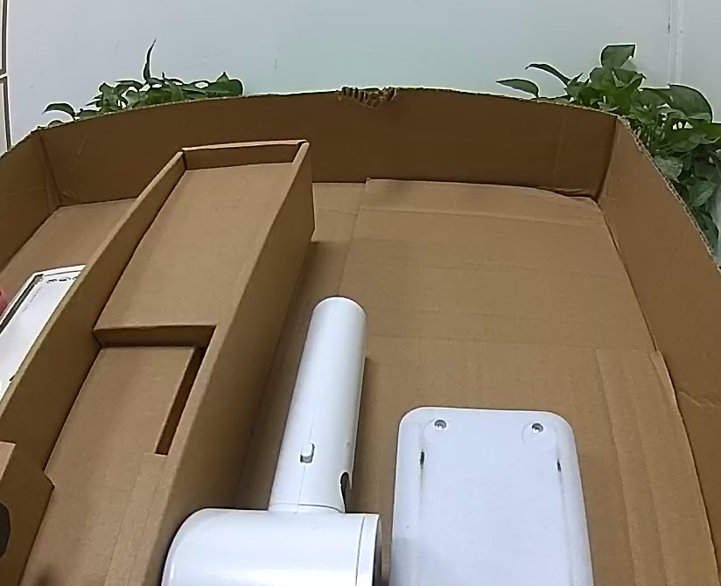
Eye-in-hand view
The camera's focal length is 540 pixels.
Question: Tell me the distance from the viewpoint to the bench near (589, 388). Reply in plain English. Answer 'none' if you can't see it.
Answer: none

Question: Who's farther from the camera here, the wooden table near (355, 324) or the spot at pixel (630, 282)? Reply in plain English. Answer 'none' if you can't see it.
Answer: none

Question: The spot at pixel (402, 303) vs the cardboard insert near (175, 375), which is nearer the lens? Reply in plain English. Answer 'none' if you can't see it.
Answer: The cardboard insert near (175, 375), by the look of it.

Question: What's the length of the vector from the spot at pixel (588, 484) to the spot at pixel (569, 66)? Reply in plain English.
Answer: Roughly 107.1cm in a straight line.

